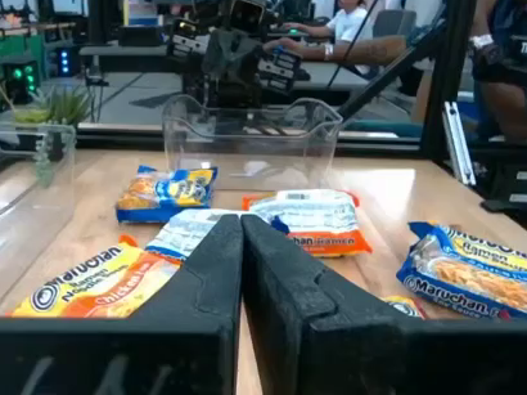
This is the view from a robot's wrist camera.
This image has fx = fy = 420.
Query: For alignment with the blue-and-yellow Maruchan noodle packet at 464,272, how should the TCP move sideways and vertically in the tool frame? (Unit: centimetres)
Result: right 21.5, then down 15.2
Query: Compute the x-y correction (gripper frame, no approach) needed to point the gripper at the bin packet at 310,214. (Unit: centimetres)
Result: right 10.5, then down 14.7
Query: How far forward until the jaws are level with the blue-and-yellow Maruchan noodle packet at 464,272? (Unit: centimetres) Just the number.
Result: 21.0
